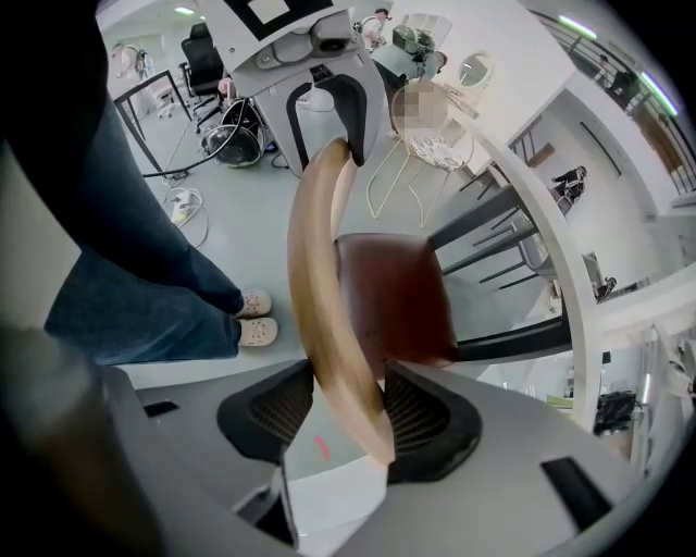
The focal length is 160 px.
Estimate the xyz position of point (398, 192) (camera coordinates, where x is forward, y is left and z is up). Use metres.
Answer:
(1.154, -0.382, 0.682)

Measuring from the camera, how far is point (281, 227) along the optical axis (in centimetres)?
82.3

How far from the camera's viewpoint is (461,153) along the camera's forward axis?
167.6 cm

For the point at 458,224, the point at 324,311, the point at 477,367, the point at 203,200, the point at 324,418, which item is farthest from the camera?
the point at 477,367

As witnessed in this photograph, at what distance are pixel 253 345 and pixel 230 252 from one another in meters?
0.463

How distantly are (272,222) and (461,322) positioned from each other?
4.274ft

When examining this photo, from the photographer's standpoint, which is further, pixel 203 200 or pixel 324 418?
pixel 203 200

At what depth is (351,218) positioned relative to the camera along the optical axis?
3.159ft

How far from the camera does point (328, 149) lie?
12.3cm

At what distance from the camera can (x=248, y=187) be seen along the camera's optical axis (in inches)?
33.06

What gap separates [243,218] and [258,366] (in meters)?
0.754

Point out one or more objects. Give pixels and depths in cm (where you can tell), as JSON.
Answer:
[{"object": "seat", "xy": [390, 300]}, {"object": "rail", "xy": [320, 293], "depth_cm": 10.2}]

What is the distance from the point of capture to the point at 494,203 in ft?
0.931

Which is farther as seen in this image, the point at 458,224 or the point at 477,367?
the point at 477,367

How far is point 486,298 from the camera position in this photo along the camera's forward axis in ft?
3.527

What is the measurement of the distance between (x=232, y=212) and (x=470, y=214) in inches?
42.12

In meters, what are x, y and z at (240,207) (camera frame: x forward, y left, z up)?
(0.789, 0.615, 0.413)

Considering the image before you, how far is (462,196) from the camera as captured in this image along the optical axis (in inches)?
56.81
